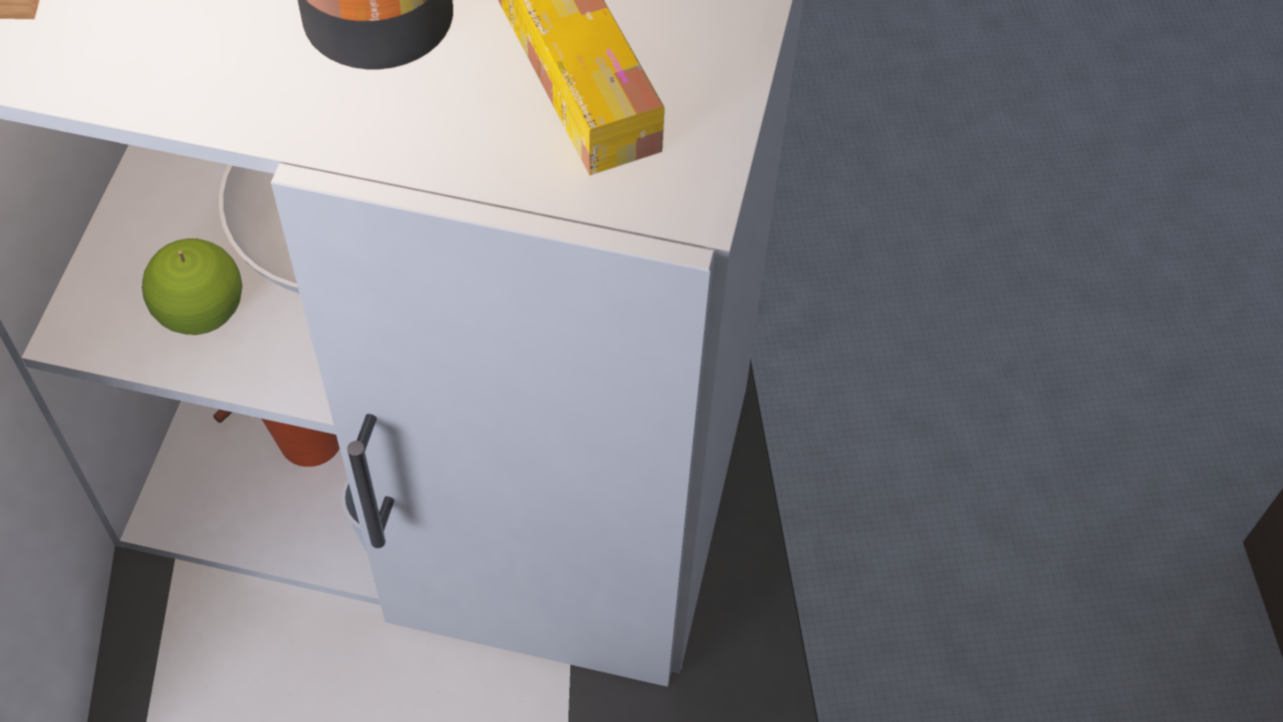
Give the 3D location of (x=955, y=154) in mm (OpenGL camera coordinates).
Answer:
(538, 354, -2913)

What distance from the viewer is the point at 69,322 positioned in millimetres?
1218

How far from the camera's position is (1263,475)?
8.513 feet

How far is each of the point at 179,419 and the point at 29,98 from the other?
0.606m

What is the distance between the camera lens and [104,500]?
1.400 m

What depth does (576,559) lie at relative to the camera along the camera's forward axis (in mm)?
1236

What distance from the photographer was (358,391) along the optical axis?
3.601ft

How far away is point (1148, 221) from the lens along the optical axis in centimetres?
284.7

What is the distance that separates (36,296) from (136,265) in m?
0.076

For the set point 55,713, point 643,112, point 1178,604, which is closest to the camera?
point 643,112

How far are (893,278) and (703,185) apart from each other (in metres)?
1.884

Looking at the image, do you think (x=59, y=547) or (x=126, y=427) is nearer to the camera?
(x=59, y=547)

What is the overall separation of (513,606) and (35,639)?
0.356 m

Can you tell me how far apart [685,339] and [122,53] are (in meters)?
0.359

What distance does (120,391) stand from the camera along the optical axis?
4.550 ft

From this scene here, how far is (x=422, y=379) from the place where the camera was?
3.495 feet

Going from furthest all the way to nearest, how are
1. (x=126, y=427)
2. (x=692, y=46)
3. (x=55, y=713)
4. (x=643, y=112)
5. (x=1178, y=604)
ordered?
(x=1178, y=604), (x=126, y=427), (x=55, y=713), (x=692, y=46), (x=643, y=112)

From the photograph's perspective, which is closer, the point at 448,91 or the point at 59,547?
the point at 448,91

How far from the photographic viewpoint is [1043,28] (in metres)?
3.072

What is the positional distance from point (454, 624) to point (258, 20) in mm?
589

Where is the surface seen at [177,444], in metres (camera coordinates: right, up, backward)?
(-0.410, -0.074, -1.502)

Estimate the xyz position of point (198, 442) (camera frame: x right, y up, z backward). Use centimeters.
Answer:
(-39.2, -7.2, -150.4)
